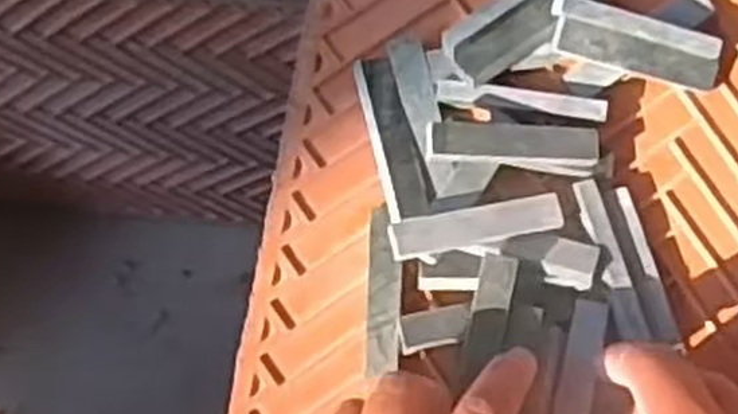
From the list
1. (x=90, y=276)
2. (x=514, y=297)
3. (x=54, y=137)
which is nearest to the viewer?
(x=514, y=297)

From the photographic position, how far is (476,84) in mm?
389

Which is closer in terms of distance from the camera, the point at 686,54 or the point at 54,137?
the point at 686,54

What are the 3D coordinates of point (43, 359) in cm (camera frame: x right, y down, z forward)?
(-25.4, 12.0, 85.8)

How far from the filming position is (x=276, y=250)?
1.317ft

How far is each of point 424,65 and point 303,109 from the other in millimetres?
48

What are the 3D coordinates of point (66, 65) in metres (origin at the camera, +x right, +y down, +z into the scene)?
(-0.184, -0.086, 0.676)

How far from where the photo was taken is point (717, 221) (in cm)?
39.0

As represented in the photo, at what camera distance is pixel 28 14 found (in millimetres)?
629

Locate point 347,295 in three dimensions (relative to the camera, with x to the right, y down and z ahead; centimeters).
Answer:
(-0.8, 3.3, 39.9)

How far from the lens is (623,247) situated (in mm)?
381

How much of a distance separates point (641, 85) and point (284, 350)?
16.7cm

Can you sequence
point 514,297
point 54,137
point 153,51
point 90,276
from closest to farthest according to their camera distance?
point 514,297 < point 153,51 < point 54,137 < point 90,276

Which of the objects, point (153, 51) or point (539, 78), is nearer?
point (539, 78)

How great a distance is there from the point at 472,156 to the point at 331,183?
5.7 cm

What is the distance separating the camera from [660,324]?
1.235 ft

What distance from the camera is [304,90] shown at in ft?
1.34

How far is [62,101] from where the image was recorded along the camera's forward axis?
71.7 cm

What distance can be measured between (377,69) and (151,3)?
0.25 metres

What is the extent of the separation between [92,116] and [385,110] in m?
0.39

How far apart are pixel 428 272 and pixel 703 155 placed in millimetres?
113

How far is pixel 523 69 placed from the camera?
401mm

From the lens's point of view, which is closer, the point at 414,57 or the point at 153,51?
the point at 414,57
